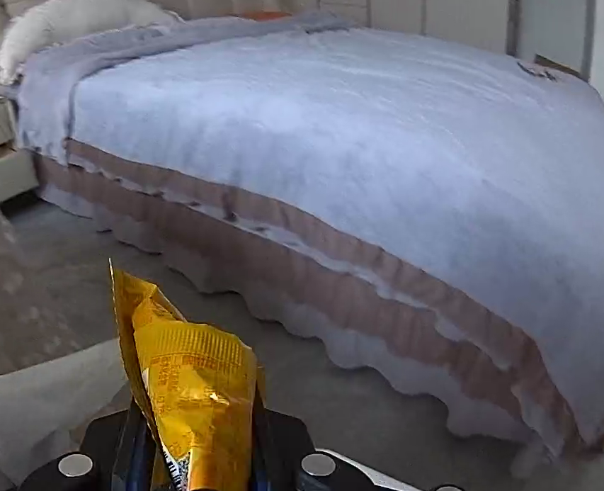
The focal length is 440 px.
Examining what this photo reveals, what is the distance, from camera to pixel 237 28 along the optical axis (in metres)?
1.614

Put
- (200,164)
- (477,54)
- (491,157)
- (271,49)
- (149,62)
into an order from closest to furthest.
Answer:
(491,157) → (200,164) → (149,62) → (271,49) → (477,54)

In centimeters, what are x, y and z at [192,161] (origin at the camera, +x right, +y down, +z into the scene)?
(-21.1, -16.9, 83.8)

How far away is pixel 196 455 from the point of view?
7.2 centimetres

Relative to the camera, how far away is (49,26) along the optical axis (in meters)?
1.270

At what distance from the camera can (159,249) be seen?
1.090m

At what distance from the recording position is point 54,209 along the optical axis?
1373mm

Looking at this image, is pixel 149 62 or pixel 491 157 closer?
pixel 491 157

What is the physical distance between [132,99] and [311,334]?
644 millimetres

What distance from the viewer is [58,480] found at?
0.060 m

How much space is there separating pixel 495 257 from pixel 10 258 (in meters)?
0.569

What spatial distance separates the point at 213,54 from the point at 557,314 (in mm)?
1083

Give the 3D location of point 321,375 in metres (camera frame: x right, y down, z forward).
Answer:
(0.045, 0.250, 0.829)

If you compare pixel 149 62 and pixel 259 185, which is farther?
pixel 149 62

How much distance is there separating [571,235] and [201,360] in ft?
1.739

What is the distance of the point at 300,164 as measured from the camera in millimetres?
689

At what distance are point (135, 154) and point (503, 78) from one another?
107.3cm

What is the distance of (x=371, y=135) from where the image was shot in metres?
0.623

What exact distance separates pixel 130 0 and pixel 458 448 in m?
1.920

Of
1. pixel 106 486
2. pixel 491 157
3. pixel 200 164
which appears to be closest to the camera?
pixel 106 486

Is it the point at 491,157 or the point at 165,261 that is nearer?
the point at 491,157

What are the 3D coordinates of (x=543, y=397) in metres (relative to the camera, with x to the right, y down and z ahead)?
(0.336, 0.187, 0.495)

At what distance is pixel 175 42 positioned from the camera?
132.7cm
